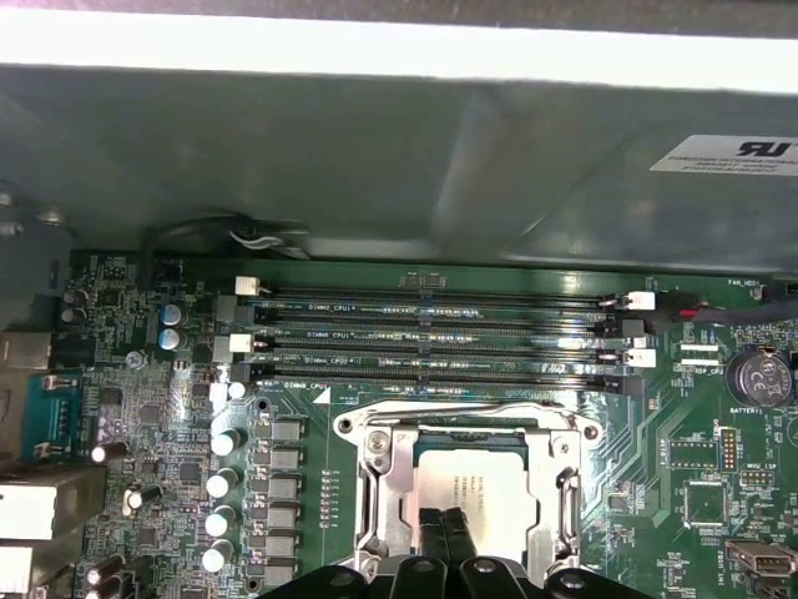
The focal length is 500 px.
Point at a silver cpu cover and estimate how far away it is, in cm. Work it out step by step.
Position in the image: (508, 471)
Endpoints: (358, 482), (579, 496)
Apparent span = √((579 − 358)² + (496 − 482)²) = 221 px
Real span ≈ 8.2 cm
Distance = focal length × real span / apparent span = 500 × 8.2 / 221 = 18.6 cm
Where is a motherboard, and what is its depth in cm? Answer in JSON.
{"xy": [217, 379], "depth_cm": 18.9}
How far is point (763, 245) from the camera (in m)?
0.154
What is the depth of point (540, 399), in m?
0.189
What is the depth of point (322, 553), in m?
0.183
